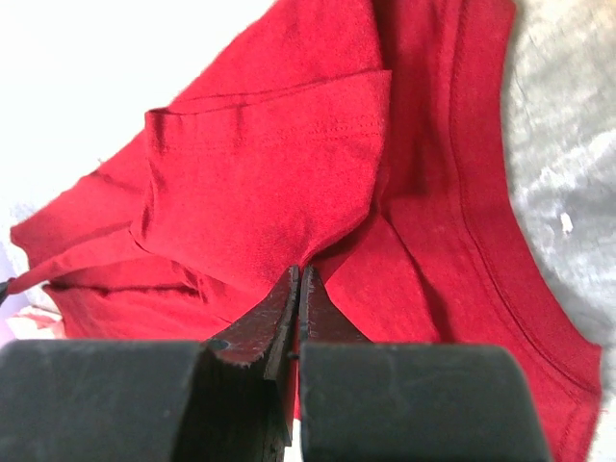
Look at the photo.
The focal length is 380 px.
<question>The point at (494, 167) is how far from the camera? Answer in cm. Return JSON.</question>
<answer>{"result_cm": 15.6}</answer>
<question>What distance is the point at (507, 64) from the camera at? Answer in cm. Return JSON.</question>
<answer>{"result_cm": 14.4}</answer>
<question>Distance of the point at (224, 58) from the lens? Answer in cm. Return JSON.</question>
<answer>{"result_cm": 20.9}</answer>
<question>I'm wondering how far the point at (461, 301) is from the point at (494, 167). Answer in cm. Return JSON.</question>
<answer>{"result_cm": 6.7}</answer>
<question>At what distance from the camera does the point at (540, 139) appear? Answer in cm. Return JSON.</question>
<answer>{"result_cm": 14.6}</answer>
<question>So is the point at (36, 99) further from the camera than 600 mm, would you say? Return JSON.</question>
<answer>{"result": false}</answer>
